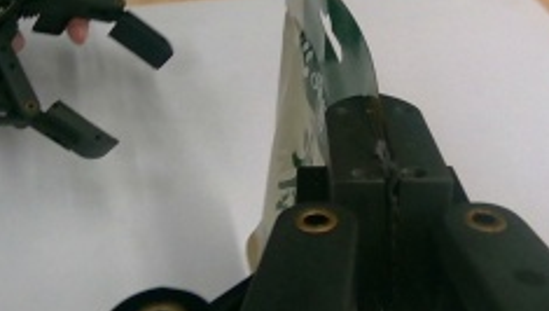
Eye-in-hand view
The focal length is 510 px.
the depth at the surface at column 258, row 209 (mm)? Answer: 319
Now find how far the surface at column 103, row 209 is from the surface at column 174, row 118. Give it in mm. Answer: 79
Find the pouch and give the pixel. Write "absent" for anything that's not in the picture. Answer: column 314, row 64
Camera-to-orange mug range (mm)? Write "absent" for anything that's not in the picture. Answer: absent
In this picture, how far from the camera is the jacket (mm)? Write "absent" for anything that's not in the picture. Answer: absent
